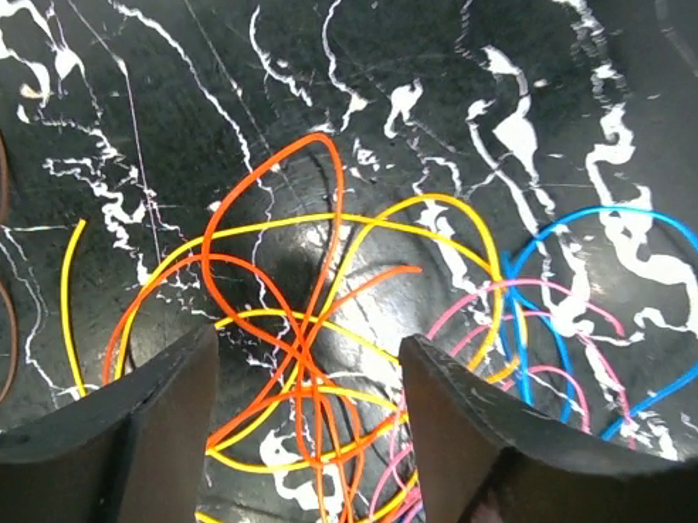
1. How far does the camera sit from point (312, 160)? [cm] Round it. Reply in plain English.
Its depth is about 21 cm.
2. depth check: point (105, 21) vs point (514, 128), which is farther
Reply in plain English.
That's point (514, 128).
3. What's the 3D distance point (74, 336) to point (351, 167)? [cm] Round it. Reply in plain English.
The distance is about 12 cm.
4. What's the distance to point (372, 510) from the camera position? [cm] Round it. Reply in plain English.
It's roughly 22 cm from the lens.
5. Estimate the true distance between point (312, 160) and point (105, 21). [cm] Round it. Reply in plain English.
9 cm or so.
